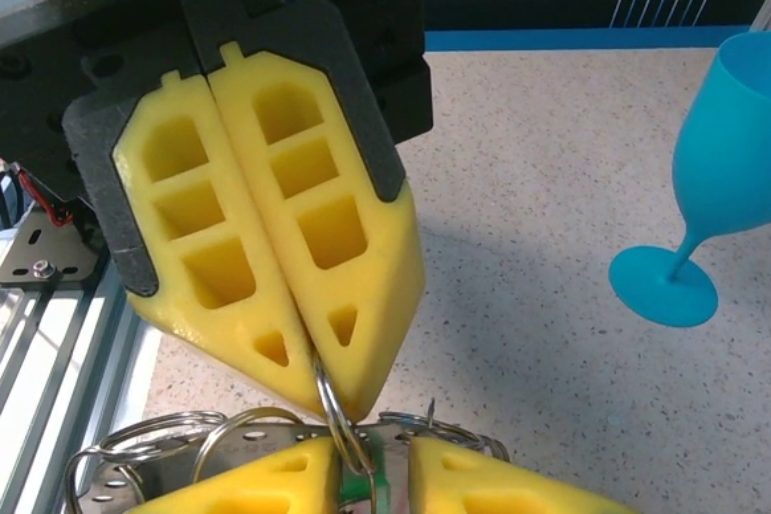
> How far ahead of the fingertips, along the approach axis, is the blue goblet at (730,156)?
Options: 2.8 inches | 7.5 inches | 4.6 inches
7.5 inches
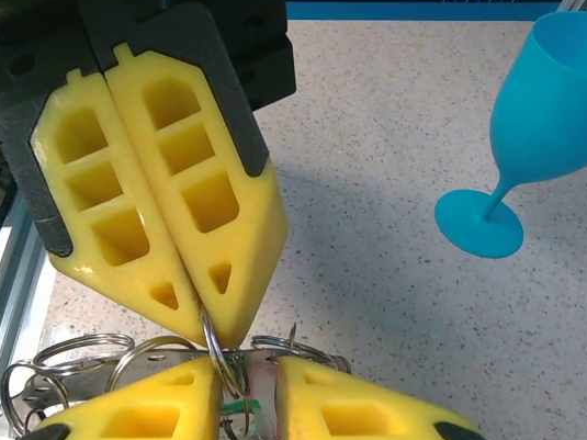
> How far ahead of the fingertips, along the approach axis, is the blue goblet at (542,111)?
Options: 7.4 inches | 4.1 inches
7.4 inches
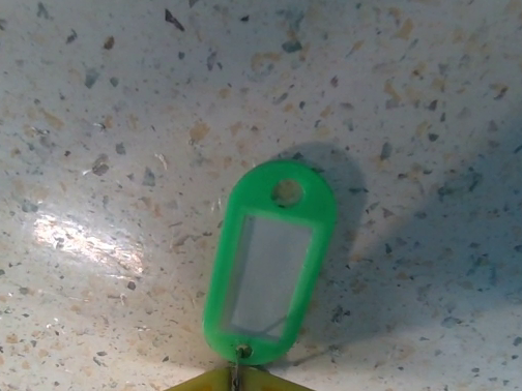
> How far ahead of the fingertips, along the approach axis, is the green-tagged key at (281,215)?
0.3 inches.
